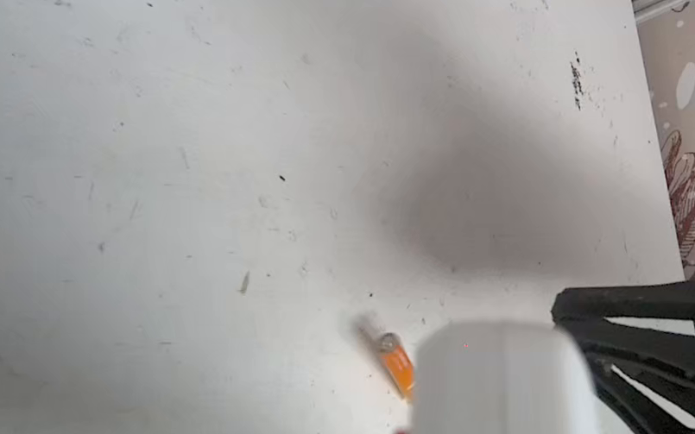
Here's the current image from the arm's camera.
Between pixel 419,16 and pixel 103,205, the one more in the foreground is pixel 103,205.
The estimated depth of pixel 24,217 from the camera is 19.0 cm.
Between pixel 567,96 and pixel 343,319, the more distant from the lens is pixel 567,96.
